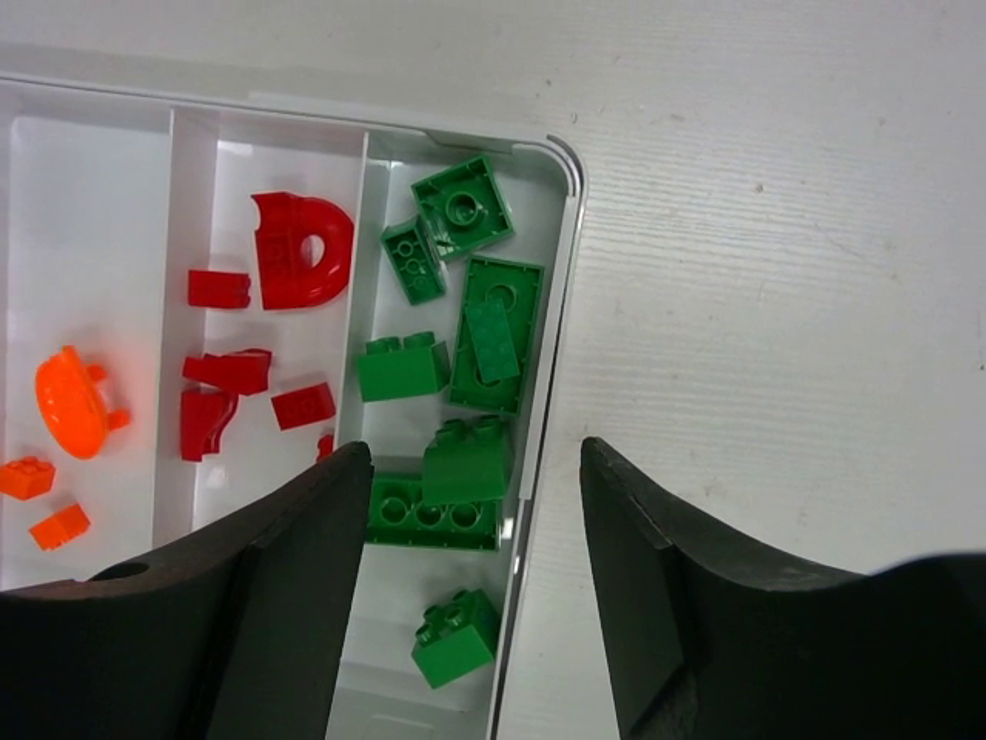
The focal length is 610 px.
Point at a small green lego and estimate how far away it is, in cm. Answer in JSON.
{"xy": [405, 245], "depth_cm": 25.3}
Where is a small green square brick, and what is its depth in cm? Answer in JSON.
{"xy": [487, 316], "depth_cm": 24.3}
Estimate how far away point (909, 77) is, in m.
0.249
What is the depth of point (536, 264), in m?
0.261
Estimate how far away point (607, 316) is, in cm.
27.1
